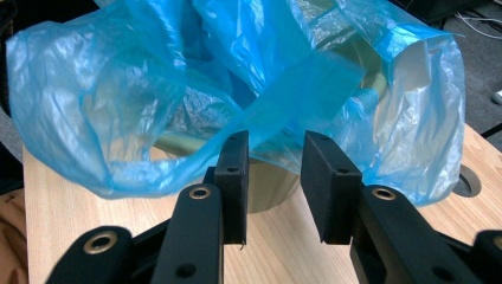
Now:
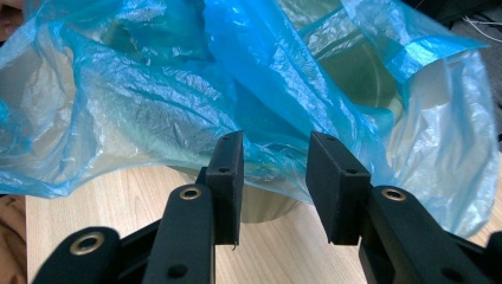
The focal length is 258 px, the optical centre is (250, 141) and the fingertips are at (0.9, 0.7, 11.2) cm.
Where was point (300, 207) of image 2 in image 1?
[293, 196]
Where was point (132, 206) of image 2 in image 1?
[129, 199]
